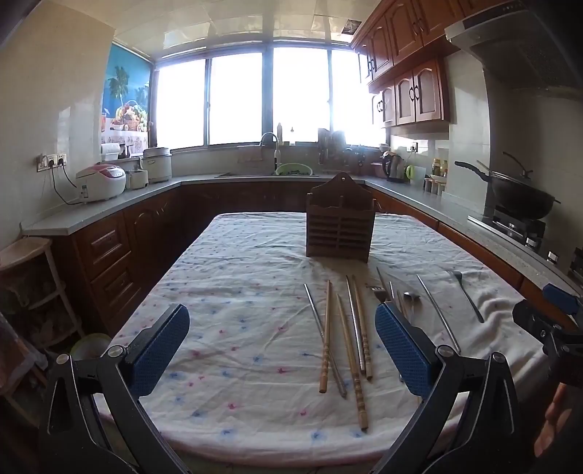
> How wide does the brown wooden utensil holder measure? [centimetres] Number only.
14.5
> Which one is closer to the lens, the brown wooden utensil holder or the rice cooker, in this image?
brown wooden utensil holder
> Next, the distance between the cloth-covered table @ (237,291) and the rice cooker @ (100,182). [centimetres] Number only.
117.5
